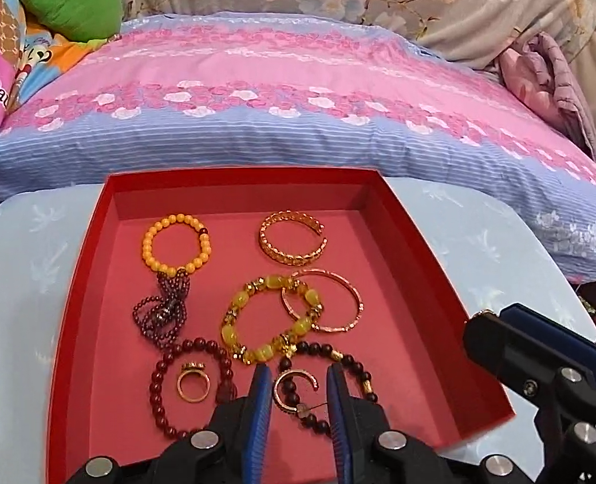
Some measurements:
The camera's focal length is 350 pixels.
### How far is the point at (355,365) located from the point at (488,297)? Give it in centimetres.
15.5

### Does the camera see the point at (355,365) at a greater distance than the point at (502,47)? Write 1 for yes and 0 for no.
0

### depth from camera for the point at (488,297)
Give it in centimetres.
28.1

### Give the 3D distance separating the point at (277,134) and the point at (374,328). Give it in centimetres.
24.7

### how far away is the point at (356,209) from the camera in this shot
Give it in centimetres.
33.9

